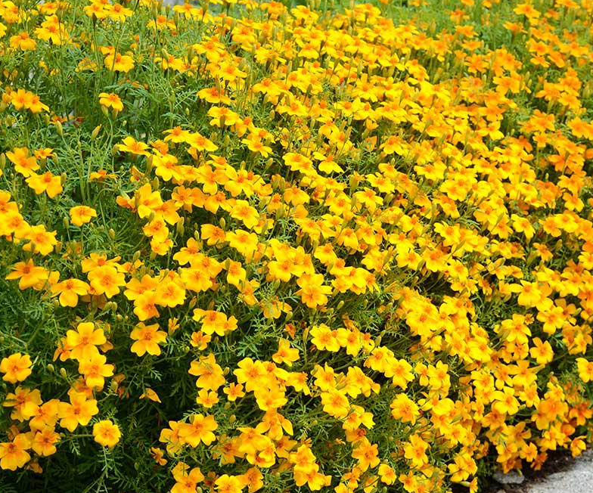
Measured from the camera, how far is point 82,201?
2.71m

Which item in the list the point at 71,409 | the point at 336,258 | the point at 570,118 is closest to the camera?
the point at 71,409

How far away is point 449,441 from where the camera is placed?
2.78 meters

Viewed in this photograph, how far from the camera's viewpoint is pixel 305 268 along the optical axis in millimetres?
2586

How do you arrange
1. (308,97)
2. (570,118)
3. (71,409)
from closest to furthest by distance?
(71,409) < (308,97) < (570,118)

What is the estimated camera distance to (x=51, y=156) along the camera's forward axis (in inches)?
103

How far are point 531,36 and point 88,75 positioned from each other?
240cm

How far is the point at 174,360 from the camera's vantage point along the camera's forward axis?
2516 mm

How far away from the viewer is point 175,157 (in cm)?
270

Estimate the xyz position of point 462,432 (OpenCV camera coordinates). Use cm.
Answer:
(55, 62, 279)

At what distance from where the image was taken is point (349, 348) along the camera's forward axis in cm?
257

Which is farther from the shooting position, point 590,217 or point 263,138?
point 590,217

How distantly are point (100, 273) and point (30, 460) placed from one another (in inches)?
22.5

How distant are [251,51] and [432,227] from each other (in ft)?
3.16

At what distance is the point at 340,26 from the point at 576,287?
1.63m

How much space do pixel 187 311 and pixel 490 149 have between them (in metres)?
1.84

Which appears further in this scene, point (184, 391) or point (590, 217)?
point (590, 217)

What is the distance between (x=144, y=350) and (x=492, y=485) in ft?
5.40

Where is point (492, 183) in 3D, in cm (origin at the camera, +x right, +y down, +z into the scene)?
(79, -25, 337)

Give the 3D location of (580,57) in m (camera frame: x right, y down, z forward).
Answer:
(1.46, -0.97, 4.31)

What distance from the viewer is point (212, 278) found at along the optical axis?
2496 mm

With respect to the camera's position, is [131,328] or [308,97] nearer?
[131,328]

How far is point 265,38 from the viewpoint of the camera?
331cm
